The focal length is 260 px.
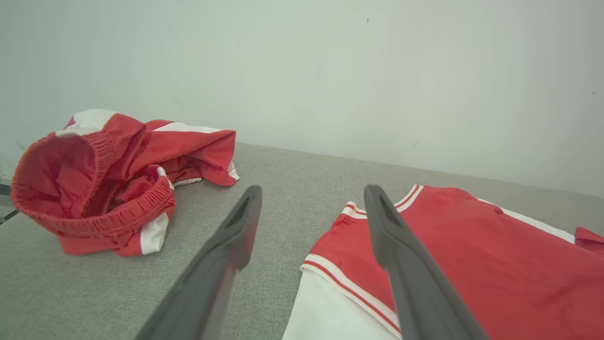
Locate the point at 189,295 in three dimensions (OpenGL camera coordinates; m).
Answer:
(-0.029, -0.032, -0.063)

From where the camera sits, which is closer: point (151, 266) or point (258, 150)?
point (151, 266)

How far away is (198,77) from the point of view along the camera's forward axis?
0.583 meters

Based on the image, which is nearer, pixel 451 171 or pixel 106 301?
pixel 106 301

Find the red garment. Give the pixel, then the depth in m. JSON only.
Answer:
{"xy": [499, 271], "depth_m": 0.215}

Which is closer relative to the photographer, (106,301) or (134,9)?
(106,301)

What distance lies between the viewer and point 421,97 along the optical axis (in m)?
0.578

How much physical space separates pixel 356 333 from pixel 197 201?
8.53 inches

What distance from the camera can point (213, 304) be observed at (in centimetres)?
6.4

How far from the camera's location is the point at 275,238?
0.253m

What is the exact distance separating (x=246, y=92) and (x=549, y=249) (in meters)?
0.576

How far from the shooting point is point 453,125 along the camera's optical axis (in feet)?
1.964

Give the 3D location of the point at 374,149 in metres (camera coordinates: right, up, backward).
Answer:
(0.180, 0.051, -0.630)

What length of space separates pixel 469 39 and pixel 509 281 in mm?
518

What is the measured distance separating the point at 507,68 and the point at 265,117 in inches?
21.77

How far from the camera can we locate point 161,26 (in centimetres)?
54.5

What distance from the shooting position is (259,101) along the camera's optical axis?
0.597 m

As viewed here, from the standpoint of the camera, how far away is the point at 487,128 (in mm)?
595
